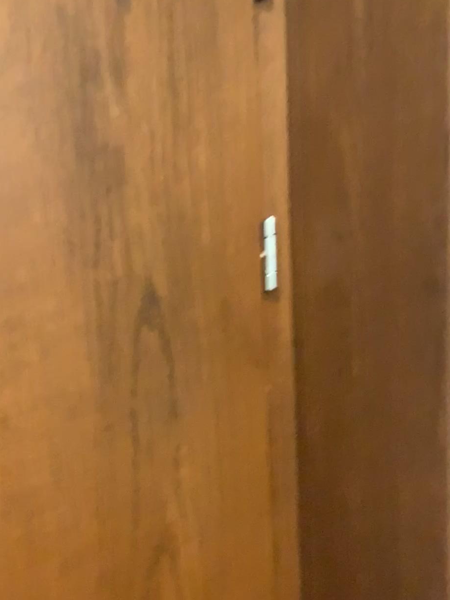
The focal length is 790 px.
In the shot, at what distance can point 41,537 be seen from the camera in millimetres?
884

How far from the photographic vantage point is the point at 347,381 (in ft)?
3.07

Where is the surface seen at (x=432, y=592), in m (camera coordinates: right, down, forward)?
(0.22, 0.31, 0.82)

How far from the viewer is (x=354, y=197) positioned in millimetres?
875

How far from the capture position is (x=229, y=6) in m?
0.94

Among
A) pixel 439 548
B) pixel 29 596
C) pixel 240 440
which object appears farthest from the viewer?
pixel 240 440

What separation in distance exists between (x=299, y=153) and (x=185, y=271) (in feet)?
0.63

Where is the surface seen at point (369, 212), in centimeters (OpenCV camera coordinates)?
(16, -9, 86)

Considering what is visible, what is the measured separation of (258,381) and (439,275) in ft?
1.00

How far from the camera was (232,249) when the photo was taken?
0.97 m

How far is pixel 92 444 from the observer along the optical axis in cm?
90

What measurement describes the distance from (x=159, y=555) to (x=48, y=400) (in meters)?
0.24

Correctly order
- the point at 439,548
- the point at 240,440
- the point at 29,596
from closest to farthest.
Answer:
1. the point at 439,548
2. the point at 29,596
3. the point at 240,440

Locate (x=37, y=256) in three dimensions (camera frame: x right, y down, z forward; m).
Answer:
(-0.21, -0.05, 0.86)

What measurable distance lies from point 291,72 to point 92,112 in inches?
9.8

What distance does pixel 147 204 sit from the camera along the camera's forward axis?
92 centimetres

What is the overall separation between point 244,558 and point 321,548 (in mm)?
102

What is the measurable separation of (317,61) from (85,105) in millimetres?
267

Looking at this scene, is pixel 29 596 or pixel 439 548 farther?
pixel 29 596

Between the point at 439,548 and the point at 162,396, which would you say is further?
the point at 162,396

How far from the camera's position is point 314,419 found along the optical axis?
0.94 metres

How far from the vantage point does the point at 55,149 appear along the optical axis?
0.87 metres
